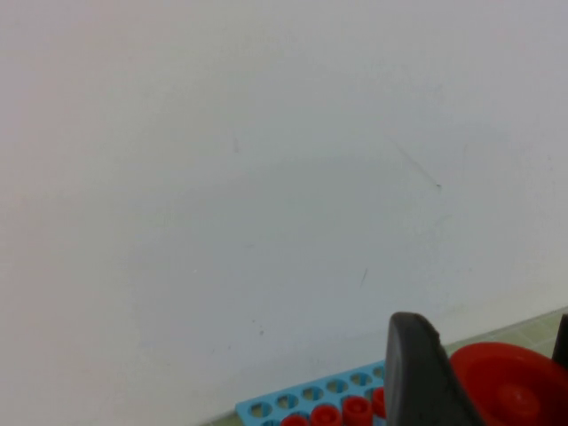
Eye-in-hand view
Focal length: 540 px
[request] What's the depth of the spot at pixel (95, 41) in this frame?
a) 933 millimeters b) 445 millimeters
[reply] b) 445 millimeters
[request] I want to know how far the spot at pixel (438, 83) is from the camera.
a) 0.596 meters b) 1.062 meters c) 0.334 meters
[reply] a) 0.596 meters
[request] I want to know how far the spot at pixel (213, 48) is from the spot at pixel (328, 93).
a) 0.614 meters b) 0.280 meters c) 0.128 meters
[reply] c) 0.128 meters
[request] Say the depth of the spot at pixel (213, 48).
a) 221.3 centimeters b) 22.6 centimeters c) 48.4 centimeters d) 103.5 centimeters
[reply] c) 48.4 centimeters
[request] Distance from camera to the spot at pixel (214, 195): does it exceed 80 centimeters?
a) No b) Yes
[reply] a) No
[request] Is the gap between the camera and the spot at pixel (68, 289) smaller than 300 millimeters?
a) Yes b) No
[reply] b) No
